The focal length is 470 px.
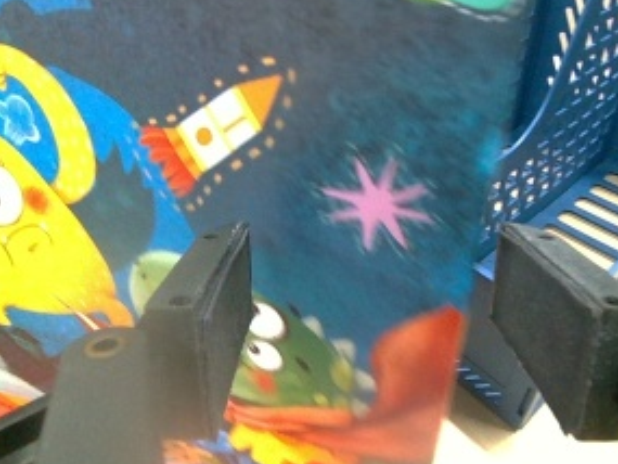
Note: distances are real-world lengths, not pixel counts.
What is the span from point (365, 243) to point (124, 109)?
75 millimetres

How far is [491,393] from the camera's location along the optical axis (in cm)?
23.7

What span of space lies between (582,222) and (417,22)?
0.32 meters

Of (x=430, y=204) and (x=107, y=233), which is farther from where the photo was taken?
(x=107, y=233)

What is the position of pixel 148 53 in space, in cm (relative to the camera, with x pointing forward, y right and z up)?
(11.9, -4.0, 4.5)

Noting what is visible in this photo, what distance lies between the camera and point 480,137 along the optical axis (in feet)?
0.31

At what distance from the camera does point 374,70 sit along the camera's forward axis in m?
0.10

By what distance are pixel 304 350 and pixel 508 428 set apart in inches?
5.99

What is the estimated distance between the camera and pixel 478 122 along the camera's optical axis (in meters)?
0.09

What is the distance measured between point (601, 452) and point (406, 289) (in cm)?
18.4

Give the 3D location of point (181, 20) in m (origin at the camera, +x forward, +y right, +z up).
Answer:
(0.111, -0.030, 0.050)

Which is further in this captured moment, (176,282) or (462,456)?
(462,456)

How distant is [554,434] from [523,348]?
0.18 meters

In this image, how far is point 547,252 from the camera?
0.273 ft

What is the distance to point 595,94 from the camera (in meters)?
0.31

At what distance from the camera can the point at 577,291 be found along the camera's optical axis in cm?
7.2

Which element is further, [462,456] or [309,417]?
[462,456]

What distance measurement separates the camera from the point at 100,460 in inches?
1.96

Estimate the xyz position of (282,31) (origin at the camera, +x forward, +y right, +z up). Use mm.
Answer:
(101, -5, 43)

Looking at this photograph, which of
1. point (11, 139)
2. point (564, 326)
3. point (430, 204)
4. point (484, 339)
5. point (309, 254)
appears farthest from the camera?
point (484, 339)

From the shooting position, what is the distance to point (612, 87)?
32.3 cm

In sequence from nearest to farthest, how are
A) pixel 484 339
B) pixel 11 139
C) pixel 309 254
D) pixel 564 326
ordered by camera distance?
pixel 564 326, pixel 309 254, pixel 11 139, pixel 484 339
